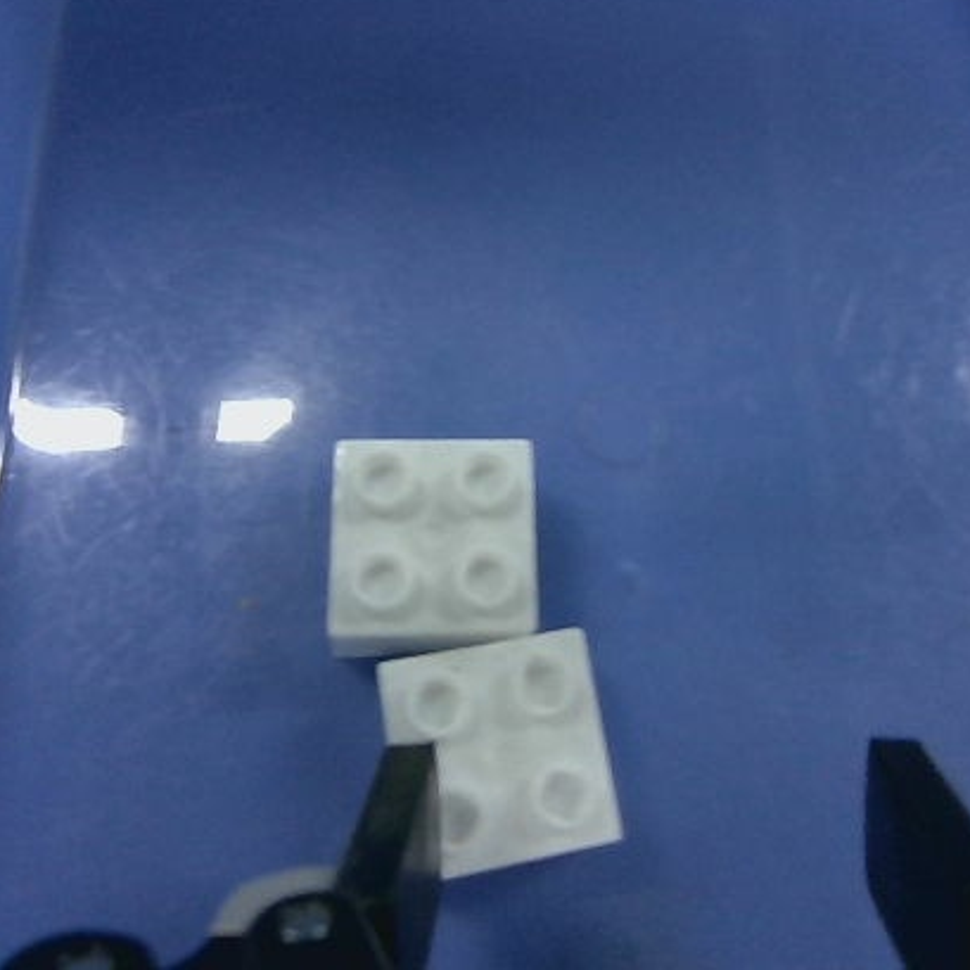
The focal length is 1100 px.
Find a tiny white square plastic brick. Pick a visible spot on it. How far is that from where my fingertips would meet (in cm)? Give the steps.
Where the fingertips would meet: pixel (653, 805), depth ≈ 16.0 cm
Tiny white square plastic brick: pixel (435, 537), depth ≈ 17.5 cm
Ahead = object depth - fingertip depth = 17.5 - 16.0 = 1.5 cm
Right of the fingertips ≈ -3.4 cm
Down from the fingertips ≈ -3.7 cm
Distance = √(ahead² + right² + down²) = √(1.5² + (-3.4)² + (-3.7)²) = 5.2 cm
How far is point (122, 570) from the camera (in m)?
0.185
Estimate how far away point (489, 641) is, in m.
0.173
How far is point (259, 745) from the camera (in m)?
0.178
